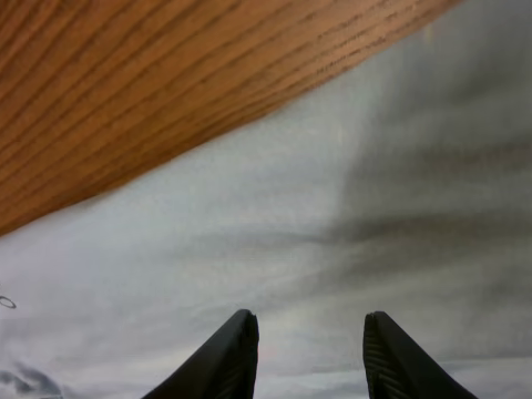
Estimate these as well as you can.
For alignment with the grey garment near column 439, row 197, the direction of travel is right.
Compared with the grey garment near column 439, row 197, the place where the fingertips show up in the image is lower.
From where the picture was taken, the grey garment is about 0.149 metres away.
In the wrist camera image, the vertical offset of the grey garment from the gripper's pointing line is 0.009 metres up.
